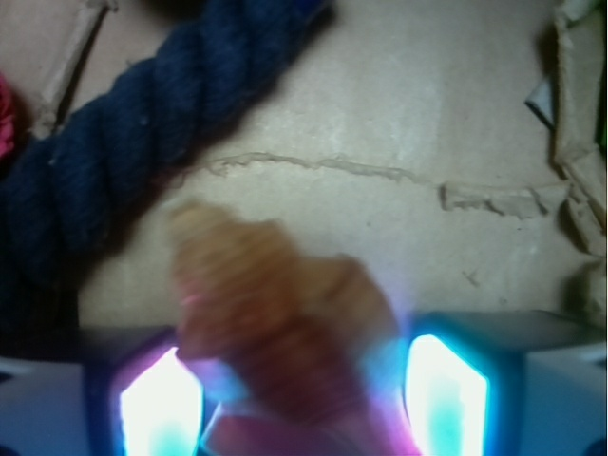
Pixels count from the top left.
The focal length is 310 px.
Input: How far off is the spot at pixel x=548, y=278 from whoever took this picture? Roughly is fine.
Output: 6 cm
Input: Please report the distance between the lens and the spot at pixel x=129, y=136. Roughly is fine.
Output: 5 cm
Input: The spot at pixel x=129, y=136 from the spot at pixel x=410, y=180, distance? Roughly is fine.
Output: 5 cm
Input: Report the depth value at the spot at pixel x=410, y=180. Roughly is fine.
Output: 6 cm
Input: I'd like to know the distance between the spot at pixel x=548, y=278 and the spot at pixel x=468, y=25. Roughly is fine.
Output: 6 cm
